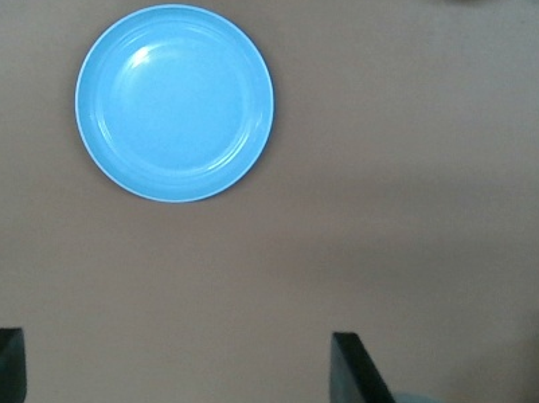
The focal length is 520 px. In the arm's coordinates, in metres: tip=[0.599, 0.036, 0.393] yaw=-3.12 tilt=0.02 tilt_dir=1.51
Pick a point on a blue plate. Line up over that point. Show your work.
Blue plate: pixel (174, 86)
Spot straight below the gripper: (203, 162)
Error right in the picture ≈ -0.030 m
Error up in the picture ≈ 0.080 m
Picture right, in the arm's axes = (cos(yaw), sin(yaw)) = (cos(-3.12), sin(-3.12)) = (-1.000, -0.022)
Picture up, in the arm's axes = (-sin(yaw), cos(yaw)) = (0.022, -1.000)
Move = error right × picture right + error up × picture up = -0.030 × (-1.000, -0.022) + 0.080 × (0.022, -1.000) = (0.032, -0.079) m
Goal = tip + move = (0.599, 0.036) + (0.032, -0.079) = (0.631, -0.043) m
Length of the move = √(0.032² + (-0.079)²) = 0.085 m
Already lined up (within 0.02 m)? 0.085 ≥ 0.02, so no
